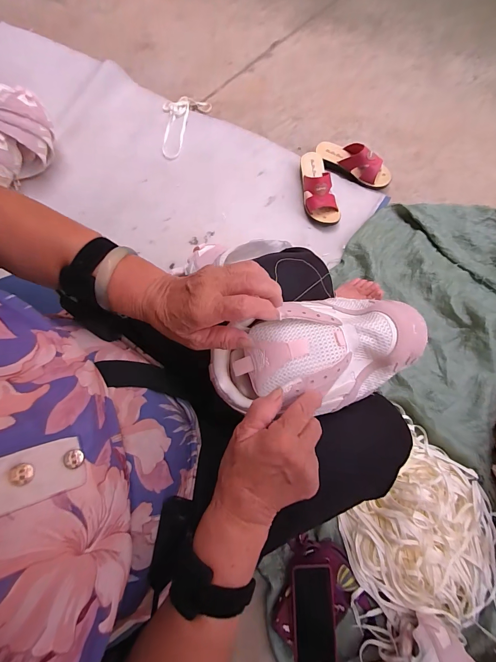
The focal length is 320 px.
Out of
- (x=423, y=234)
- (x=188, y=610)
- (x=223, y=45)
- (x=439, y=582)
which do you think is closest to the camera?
(x=188, y=610)

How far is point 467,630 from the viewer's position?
62.6 centimetres

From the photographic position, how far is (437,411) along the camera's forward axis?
73.6 centimetres

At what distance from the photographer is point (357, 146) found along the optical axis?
0.885 metres

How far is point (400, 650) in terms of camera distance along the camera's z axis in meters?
0.578

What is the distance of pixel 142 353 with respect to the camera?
1.238 feet

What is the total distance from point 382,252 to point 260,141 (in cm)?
50.0

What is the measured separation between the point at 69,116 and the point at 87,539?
1282mm

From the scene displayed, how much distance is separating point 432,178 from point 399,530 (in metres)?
0.926

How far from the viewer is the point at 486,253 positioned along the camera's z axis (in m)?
0.840

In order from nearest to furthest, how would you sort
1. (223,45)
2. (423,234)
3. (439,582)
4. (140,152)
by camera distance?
(439,582)
(423,234)
(140,152)
(223,45)

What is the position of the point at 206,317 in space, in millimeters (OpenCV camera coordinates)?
(-36, -12, 269)

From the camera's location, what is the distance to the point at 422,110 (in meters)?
1.003

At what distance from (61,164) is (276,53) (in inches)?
31.98

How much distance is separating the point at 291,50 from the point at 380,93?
350 millimetres

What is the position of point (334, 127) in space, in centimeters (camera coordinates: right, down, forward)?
(27.0, -63.2, 98.1)

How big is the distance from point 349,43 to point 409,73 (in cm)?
22.8

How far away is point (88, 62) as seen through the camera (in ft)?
3.547

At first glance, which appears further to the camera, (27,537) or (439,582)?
(439,582)

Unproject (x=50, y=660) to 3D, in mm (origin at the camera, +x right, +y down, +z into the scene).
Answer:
(-105, 175, 168)

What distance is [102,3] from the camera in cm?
117.4

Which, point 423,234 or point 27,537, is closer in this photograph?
point 27,537

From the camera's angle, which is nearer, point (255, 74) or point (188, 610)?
point (188, 610)
